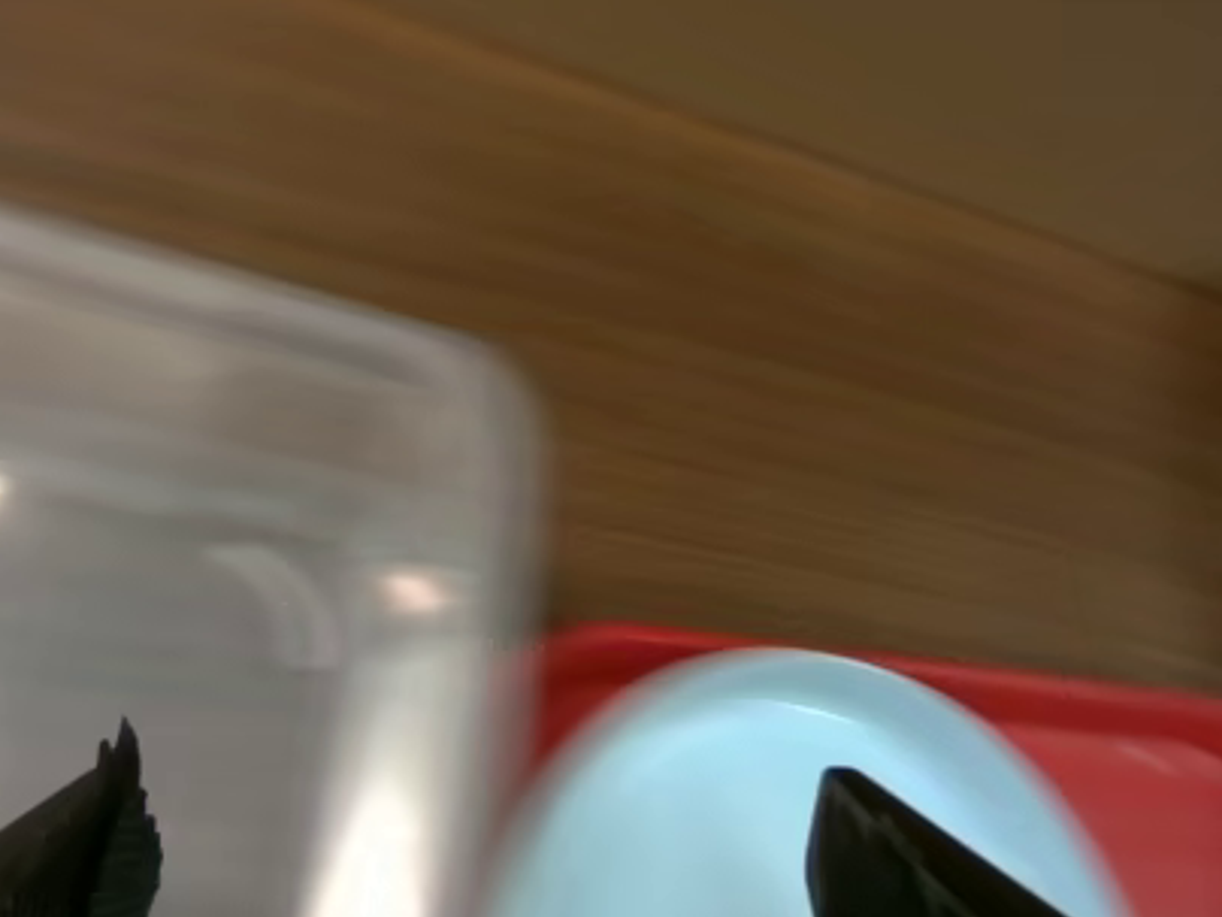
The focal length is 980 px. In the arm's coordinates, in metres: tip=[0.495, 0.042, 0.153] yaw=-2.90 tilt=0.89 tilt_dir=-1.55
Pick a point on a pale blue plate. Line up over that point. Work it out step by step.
Pale blue plate: at (651, 897)
Spot straight below the gripper: (310, 859)
Gap right in the picture: about 0.089 m
Gap up in the picture: about -0.008 m
Picture right, in the arm's axes = (cos(yaw), sin(yaw)) = (cos(-2.90), sin(-2.90)) = (-0.971, -0.239)
Picture up, in the arm's axes = (-sin(yaw), cos(yaw)) = (0.239, -0.971)
Move = gap right * picture right + gap up * picture up = 0.089 * (-0.971, -0.239) + (-0.008) * (0.239, -0.971) = (-0.088, -0.014) m
Target = tip + move = (0.495, 0.042) + (-0.088, -0.014) = (0.407, 0.028) m
Length of the move = sqrt((-0.088)^2 + (-0.014)^2) = 0.089 m
Lined up to begin with (within 0.02 m)? 0.089 >= 0.02, so no
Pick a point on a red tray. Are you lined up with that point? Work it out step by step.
Red tray: at (1211, 803)
Spot straight below the gripper: (310, 859)
Gap right in the picture: about 0.288 m
Gap up in the picture: about 0.020 m
Picture right, in the arm's axes = (cos(yaw), sin(yaw)) = (cos(-2.90), sin(-2.90)) = (-0.971, -0.239)
Picture up, in the arm's axes = (-sin(yaw), cos(yaw)) = (0.239, -0.971)
Move = gap right * picture right + gap up * picture up = 0.288 * (-0.971, -0.239) + 0.020 * (0.239, -0.971) = (-0.275, -0.088) m
Target = tip + move = (0.495, 0.042) + (-0.275, -0.088) = (0.220, -0.046) m
Length of the move = sqrt((-0.275)^2 + (-0.088)^2) = 0.289 m
Lined up (within 0.02 m)? 0.289 >= 0.02, so no
